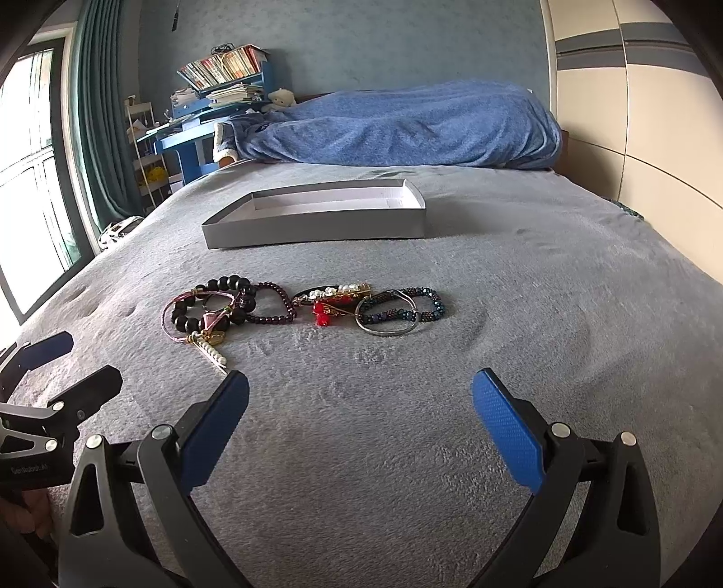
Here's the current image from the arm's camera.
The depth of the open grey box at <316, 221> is 316 mm.
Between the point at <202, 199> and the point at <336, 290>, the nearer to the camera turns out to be the point at <336, 290>.
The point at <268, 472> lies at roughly 113 mm from the camera.
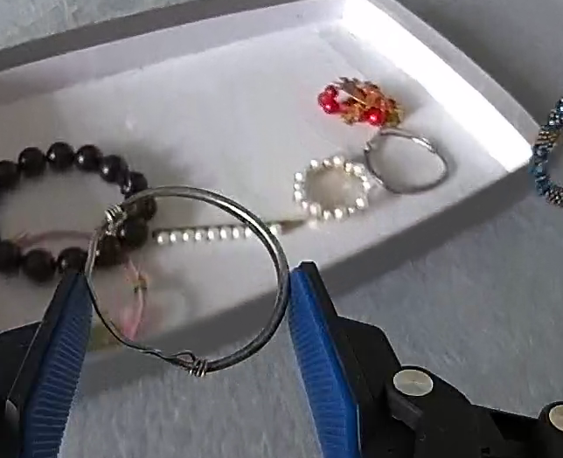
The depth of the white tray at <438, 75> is 318 mm.
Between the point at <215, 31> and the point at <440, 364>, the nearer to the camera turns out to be the point at <440, 364>.
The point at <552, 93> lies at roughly 353 mm from the camera.
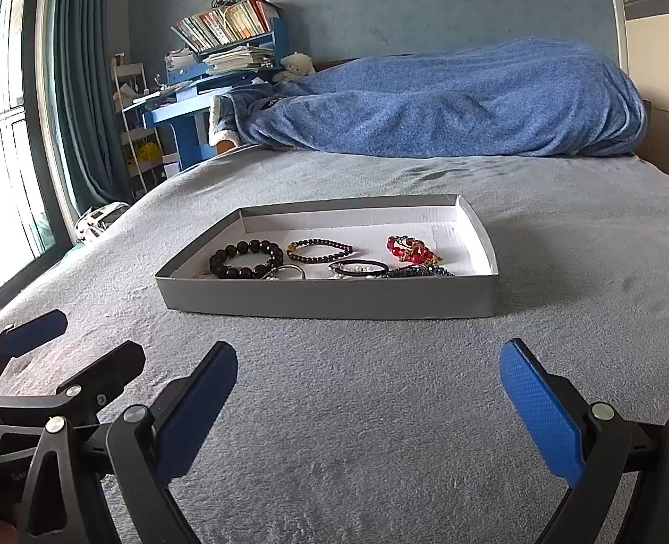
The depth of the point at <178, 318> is 280 mm.
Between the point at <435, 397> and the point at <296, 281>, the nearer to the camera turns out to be the point at <435, 397>.
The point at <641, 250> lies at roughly 251 mm from the camera.
